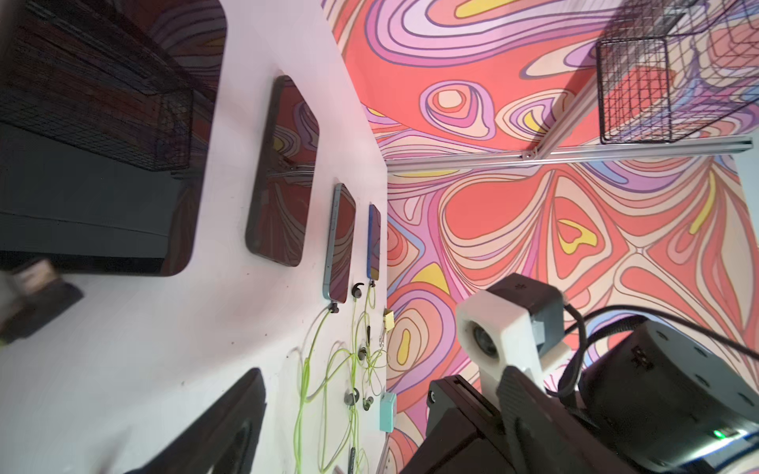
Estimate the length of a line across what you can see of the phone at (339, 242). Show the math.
True size ≈ 14.9 cm
Edges: (334, 301), (345, 186)
Size in the image = sqrt((345 - 334)^2 + (301 - 186)^2) = 116 px
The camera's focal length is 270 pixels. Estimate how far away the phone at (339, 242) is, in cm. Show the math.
Distance from the camera = focal length * true size / size in the image = 270 * 14.9 / 116 = 34.7 cm
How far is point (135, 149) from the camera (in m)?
0.110
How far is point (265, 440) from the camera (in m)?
0.202
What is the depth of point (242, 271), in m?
0.182
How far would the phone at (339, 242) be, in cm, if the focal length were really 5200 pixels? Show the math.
Distance from the camera = focal length * true size / size in the image = 5200 * 14.9 / 116 = 667.9 cm
